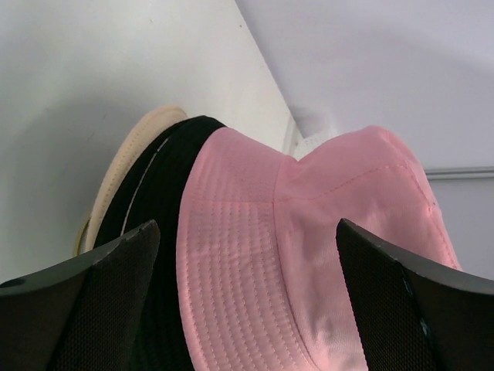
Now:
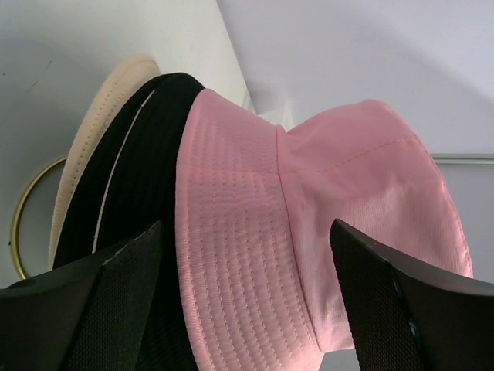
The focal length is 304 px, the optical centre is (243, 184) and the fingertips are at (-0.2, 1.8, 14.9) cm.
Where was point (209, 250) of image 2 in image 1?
[205, 271]
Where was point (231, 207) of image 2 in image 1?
[225, 234]
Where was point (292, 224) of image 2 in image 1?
[280, 248]
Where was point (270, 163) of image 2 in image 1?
[267, 193]
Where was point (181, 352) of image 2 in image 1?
[180, 359]
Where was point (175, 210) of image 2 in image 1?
[177, 237]
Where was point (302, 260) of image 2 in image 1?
[290, 281]
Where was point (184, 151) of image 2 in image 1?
[189, 186]
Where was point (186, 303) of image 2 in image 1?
[184, 316]
